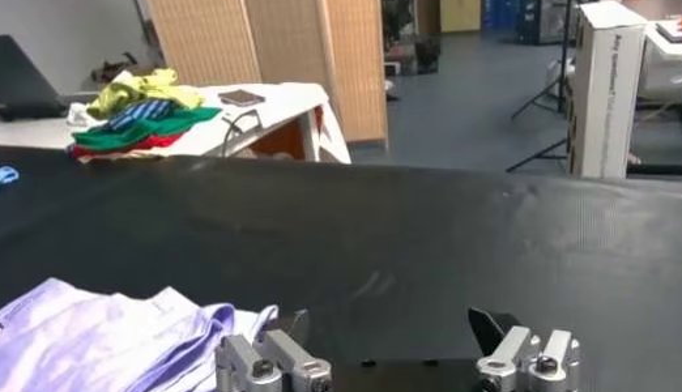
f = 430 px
**Question:** Would point column 311, row 130 be more than 2000 mm from the camera in this shot?
**Answer:** No

**Question:** Along the viewing direction, how far away is point column 152, row 345 (millimeters)? Roughly is fine.
**Answer:** 333 mm

**Question:** Give a pixel on any shirt, and its distance along the optical axis in millimeters.
**Answer:** column 80, row 361, 332 mm

